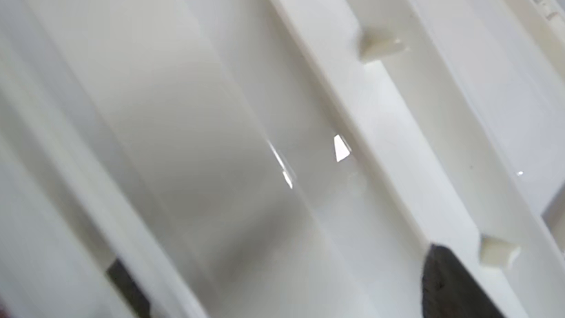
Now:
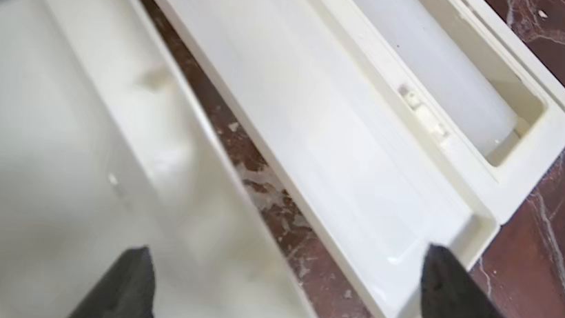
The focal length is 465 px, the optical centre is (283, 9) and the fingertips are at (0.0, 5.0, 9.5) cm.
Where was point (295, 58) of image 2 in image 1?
out of view
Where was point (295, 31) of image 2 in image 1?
out of view
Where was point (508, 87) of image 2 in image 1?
out of view
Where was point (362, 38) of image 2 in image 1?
out of view
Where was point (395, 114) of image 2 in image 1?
[522, 25]
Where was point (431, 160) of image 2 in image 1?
[559, 75]
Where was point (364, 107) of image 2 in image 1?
[491, 15]
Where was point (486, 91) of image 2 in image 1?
out of view
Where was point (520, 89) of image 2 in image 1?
out of view
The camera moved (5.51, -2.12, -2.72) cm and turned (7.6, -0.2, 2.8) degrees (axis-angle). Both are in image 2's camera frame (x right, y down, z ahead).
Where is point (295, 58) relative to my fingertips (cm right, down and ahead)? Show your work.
In image 1: out of view, so can't triangulate
Depth by eye ~ 24.0 cm
Right of the camera = (x - centre x) * depth / focal length = (295 - 283) * 24.0 / 465 = 0.6 cm
Down from the camera = (y - centre y) * depth / focal length = (58 - 9) * 24.0 / 465 = 2.5 cm
From the fingertips = (right, down, depth) - fingertips = (0.6, 2.5, 24.0) - (0.0, 5.0, 9.5) = (0.6, -2.5, 14.5) cm
If I closed now, would that point be between the fingertips? no
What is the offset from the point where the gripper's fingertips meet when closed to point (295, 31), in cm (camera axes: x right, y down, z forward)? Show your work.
In image 1: out of view, so can't triangulate
Depth by eye ~ 24.8 cm
Right of the camera = (x - centre x) * depth / focal length = (295 - 283) * 24.8 / 465 = 0.6 cm
Down from the camera = (y - centre y) * depth / focal length = (31 - 9) * 24.8 / 465 = 1.2 cm
From the fingertips = (right, down, depth) - fingertips = (0.6, 1.2, 24.8) - (0.0, 5.0, 9.5) = (0.6, -3.8, 15.3) cm
If I closed now, would that point be between the fingertips? no
